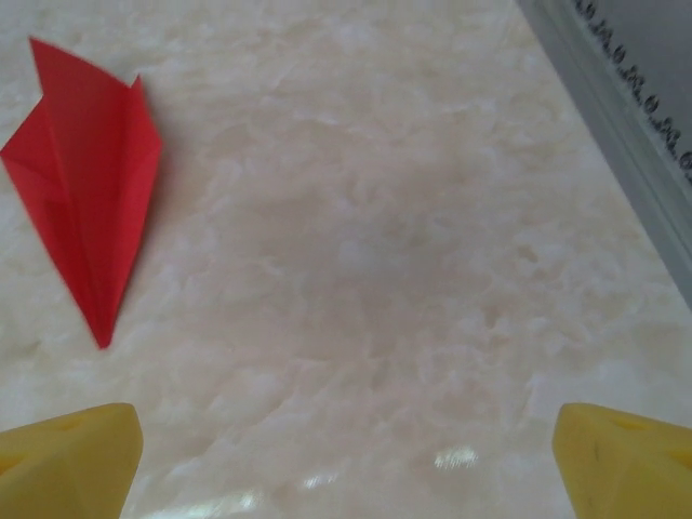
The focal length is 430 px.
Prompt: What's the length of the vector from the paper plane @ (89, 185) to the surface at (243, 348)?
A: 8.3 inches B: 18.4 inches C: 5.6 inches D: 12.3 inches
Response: C

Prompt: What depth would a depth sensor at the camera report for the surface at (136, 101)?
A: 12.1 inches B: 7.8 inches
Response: A

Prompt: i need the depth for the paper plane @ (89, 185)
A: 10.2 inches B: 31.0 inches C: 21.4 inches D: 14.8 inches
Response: A

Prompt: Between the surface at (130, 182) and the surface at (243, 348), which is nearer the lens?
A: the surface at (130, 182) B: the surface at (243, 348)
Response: B

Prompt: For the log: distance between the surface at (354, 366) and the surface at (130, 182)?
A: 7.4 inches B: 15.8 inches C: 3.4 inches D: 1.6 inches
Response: A

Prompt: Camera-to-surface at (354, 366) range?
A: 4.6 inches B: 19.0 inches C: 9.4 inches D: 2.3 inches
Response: C

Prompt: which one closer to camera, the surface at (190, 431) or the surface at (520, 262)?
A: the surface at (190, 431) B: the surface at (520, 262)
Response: A

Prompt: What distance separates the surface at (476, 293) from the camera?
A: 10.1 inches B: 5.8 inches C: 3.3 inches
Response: A

